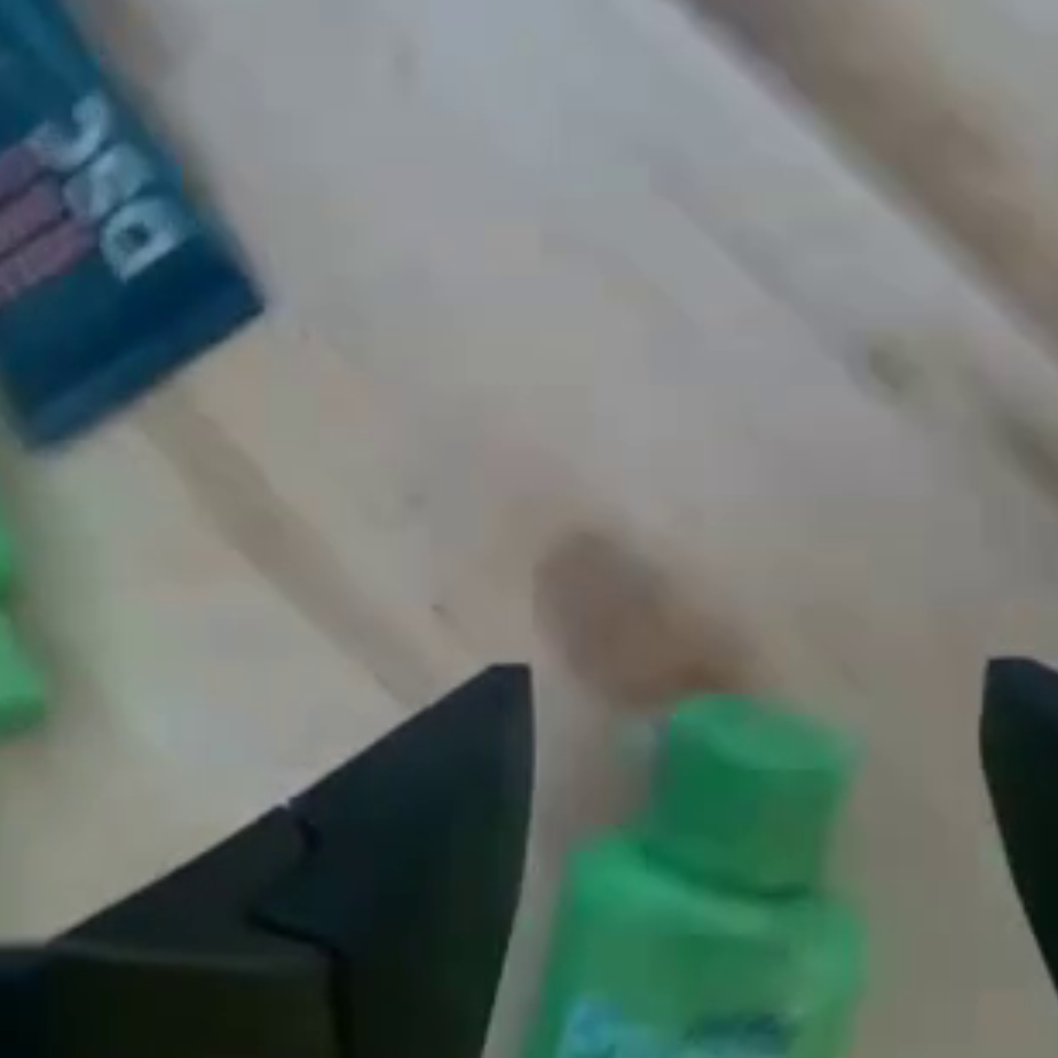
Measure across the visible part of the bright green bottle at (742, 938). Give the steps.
Physical size ≈ 3.4 cm
Edges: (565, 897), (863, 966)
Size in pixels = sqrt((863 - 565)^2 + (966 - 897)^2) = 306 px
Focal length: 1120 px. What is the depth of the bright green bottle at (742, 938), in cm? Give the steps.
Distance from the camera = focal length * physical size / size in pixels = 1120 * 3.4 / 306 = 12.4 cm
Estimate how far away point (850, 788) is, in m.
0.143
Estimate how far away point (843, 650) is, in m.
0.143
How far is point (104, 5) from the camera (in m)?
0.165
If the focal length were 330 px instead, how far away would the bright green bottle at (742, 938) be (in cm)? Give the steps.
Distance from the camera = focal length * physical size / size in pixels = 330 * 3.4 / 306 = 3.7 cm
